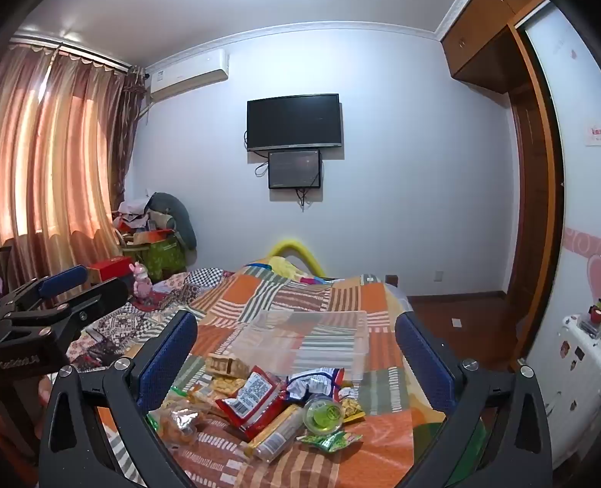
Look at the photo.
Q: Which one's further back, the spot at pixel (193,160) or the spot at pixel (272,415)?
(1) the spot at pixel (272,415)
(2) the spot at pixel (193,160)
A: 2
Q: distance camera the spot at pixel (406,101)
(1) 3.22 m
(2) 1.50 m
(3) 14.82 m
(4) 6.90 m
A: 2
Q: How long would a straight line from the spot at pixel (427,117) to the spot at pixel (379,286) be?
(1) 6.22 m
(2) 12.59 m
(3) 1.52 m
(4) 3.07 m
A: 3
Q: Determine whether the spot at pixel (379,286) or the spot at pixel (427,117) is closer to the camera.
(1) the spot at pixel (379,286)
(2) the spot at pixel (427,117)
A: 1
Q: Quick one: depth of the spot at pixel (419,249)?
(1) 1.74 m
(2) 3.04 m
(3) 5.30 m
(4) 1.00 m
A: 1
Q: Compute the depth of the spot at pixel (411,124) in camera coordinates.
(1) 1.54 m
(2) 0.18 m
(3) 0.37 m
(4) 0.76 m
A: 1
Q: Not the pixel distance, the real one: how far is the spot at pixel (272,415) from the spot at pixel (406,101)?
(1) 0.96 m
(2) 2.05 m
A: 2
